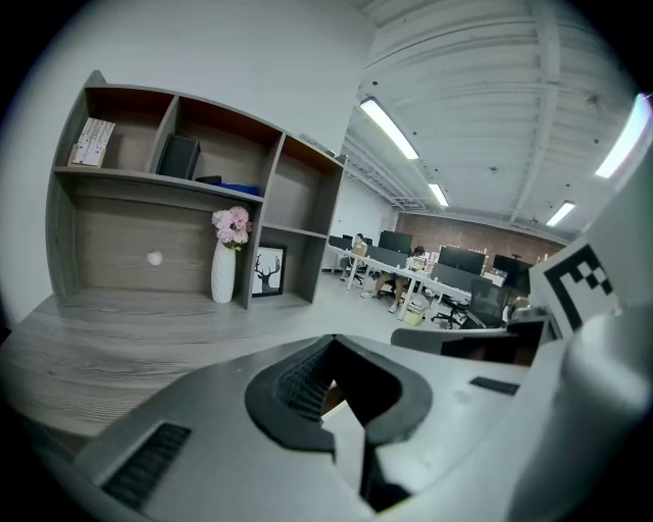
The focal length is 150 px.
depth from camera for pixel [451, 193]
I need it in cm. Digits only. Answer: 313.3
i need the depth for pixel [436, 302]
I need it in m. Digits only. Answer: 3.351
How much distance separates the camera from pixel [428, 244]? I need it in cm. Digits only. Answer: 444.7
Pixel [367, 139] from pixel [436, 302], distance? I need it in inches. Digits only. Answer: 154.7
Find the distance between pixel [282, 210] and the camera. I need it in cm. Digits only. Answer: 55.8
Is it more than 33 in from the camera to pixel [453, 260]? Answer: Yes
